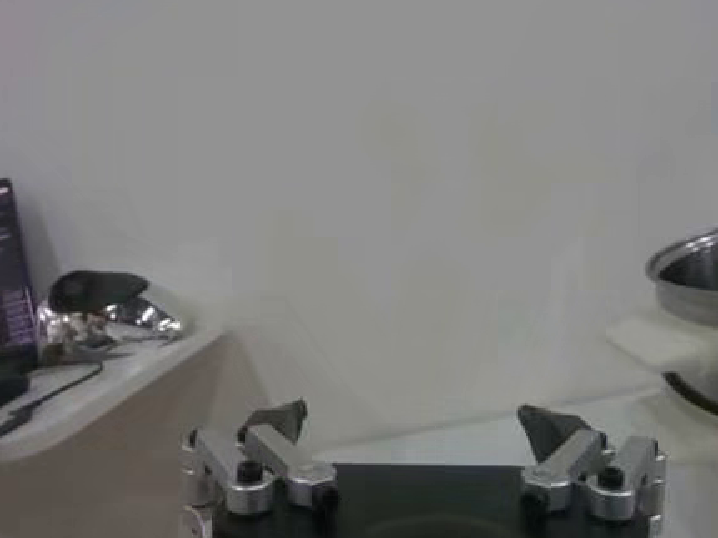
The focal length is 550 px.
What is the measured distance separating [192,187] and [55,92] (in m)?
0.207

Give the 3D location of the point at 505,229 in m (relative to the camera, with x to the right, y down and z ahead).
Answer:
(0.176, -0.048, 0.647)

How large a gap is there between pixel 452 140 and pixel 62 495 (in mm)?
724

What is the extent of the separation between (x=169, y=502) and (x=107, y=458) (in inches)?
4.08

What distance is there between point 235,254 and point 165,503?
0.372 metres

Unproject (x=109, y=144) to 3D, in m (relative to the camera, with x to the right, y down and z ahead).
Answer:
(-0.310, -0.155, 0.704)

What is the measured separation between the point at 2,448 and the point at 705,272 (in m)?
0.555

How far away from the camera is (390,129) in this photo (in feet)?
2.126

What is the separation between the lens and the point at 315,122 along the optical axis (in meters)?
0.660

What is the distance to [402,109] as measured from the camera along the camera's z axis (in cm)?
64.2

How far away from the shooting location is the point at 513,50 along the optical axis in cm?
61.4

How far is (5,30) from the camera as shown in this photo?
0.704 meters

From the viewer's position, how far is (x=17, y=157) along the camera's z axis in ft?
2.384

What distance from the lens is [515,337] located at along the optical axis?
2.188ft

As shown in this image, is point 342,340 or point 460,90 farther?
point 342,340

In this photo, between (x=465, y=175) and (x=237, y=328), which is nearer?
(x=465, y=175)

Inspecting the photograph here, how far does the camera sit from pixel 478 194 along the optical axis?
2.115 feet

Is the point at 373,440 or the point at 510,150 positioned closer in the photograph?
the point at 510,150

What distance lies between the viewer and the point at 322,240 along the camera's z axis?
0.682 metres

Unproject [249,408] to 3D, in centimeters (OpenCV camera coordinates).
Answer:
(-14.4, 18.6, 73.5)

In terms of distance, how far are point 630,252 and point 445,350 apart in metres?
0.251
